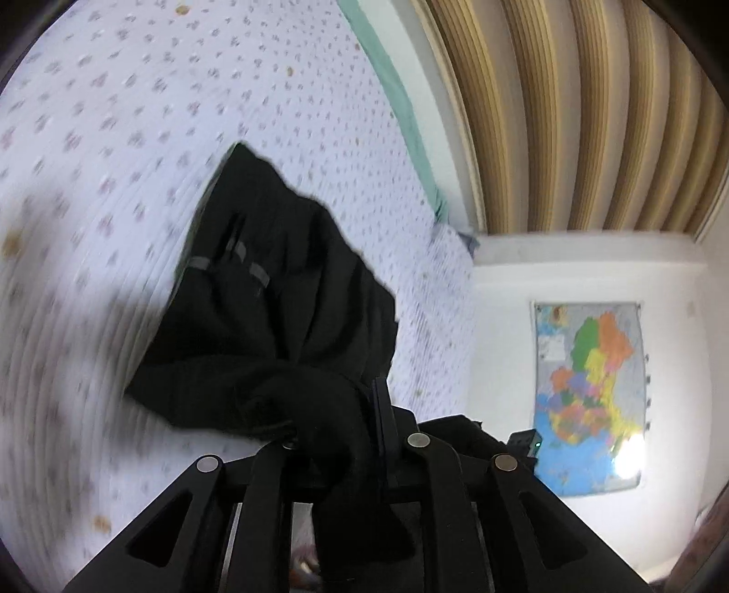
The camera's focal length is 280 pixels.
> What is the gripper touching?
Black fabric.
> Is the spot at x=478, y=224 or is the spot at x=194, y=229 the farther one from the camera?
the spot at x=478, y=224
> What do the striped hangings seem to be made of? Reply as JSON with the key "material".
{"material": "fabric"}
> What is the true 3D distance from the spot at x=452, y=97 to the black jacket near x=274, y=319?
approx. 84.8 centimeters
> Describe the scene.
A wide-angle view shows a black gripper over a pale, patterned sheet with a dark garment lying on it. A green strip runs along the edge of the sheet. Beyond it are striped beige and brown curtains and a white wall with a colourful map.
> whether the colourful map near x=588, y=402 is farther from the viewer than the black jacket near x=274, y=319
yes
